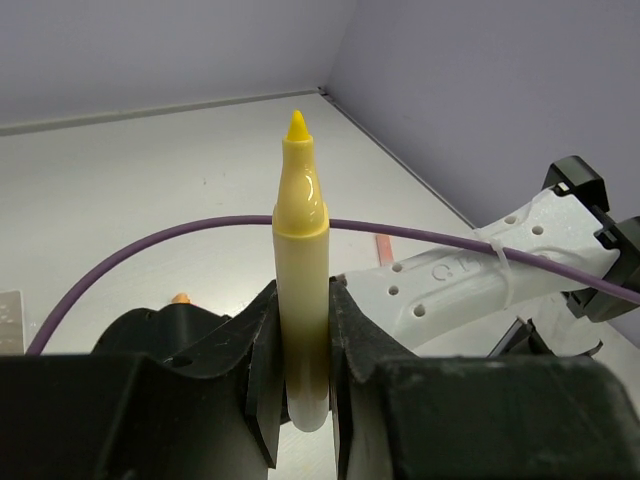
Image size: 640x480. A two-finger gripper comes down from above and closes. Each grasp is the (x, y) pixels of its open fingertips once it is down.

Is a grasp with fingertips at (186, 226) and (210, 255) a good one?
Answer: No

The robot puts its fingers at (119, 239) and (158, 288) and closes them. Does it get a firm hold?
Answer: Yes

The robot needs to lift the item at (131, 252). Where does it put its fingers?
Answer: [[92, 265], [119, 292]]

